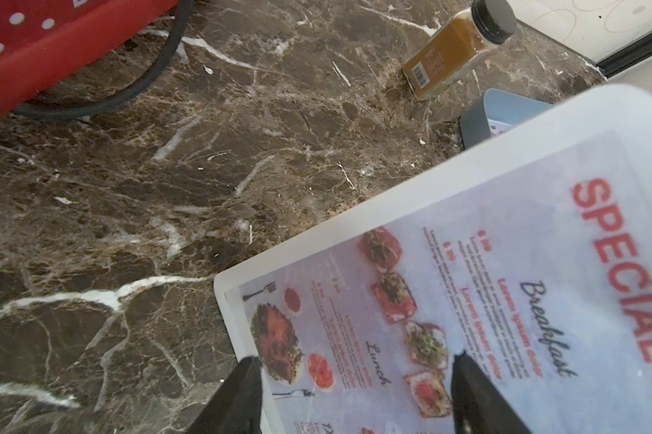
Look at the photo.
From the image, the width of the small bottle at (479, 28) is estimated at 0.045 m.
